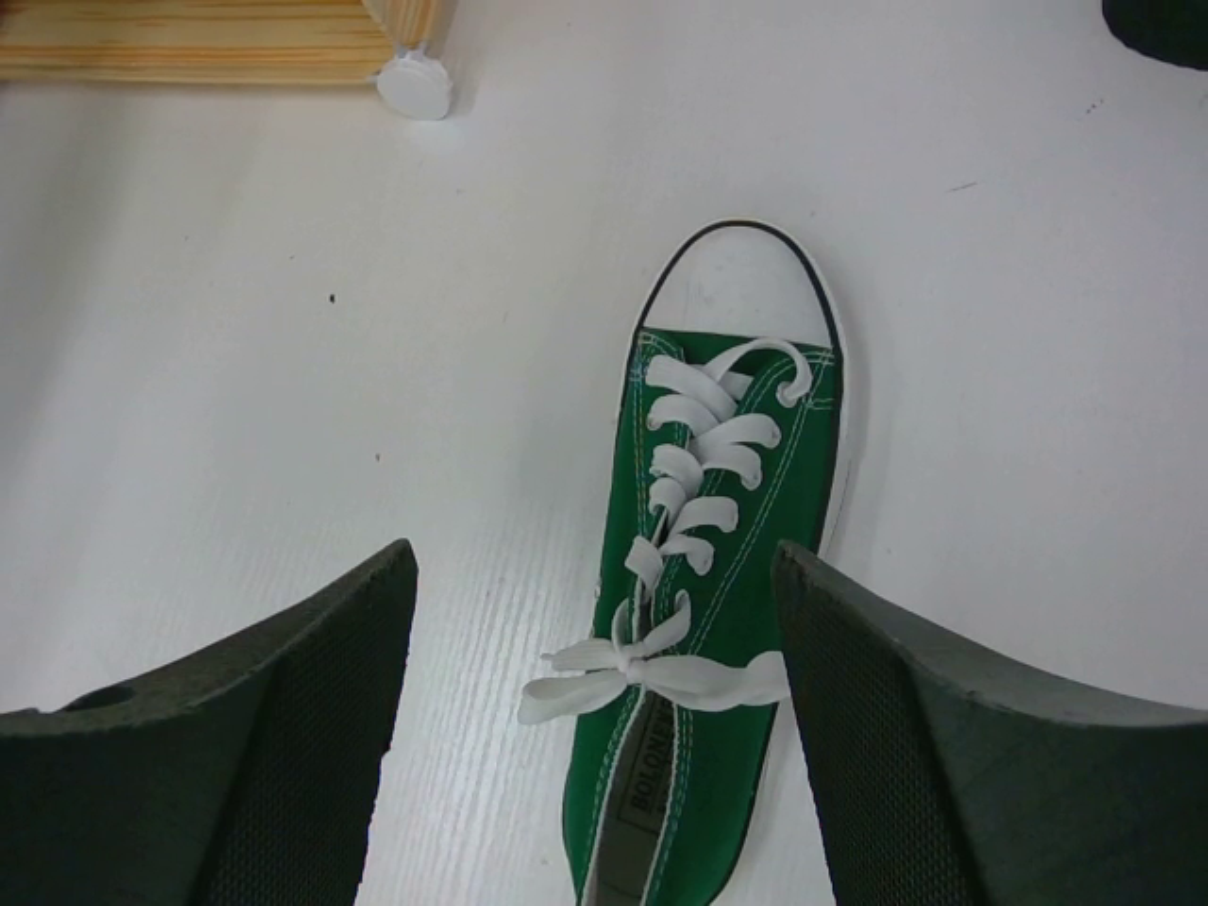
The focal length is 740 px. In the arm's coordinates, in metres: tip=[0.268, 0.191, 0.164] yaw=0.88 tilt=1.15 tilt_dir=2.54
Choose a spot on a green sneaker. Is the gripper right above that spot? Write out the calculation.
Green sneaker: pixel (727, 457)
Spot straight below the gripper: (649, 593)
Gap right in the image ≈ 0.026 m
Gap up in the image ≈ 0.046 m
Image right, in the arm's axes = (cos(yaw), sin(yaw)) = (cos(0.88), sin(0.88)) = (0.637, 0.771)
Image up, in the arm's axes = (-sin(yaw), cos(yaw)) = (-0.771, 0.637)
Move = gap right × image right + gap up × image up = 0.026 × (0.637, 0.771) + 0.046 × (-0.771, 0.637) = (-0.019, 0.049) m
Target = tip + move = (0.268, 0.191) + (-0.019, 0.049) = (0.249, 0.240) m
Length of the move = √((-0.019)² + 0.049²) = 0.053 m
Lined up (within 0.02 m)? 0.053 ≥ 0.02, so no
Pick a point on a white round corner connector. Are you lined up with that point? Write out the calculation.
White round corner connector: pixel (412, 83)
Spot straight below the gripper: (649, 593)
Gap right in the image ≈ -0.117 m
Gap up in the image ≈ 0.254 m
Image right, in the arm's axes = (cos(yaw), sin(yaw)) = (cos(0.88), sin(0.88)) = (0.637, 0.771)
Image up, in the arm's axes = (-sin(yaw), cos(yaw)) = (-0.771, 0.637)
Move = gap right × image right + gap up × image up = -0.117 × (0.637, 0.771) + 0.254 × (-0.771, 0.637) = (-0.270, 0.072) m
Target = tip + move = (0.268, 0.191) + (-0.270, 0.072) = (-0.002, 0.263) m
Length of the move = √((-0.270)² + 0.072²) = 0.279 m
Lined up (within 0.02 m)? 0.279 ≥ 0.02, so no
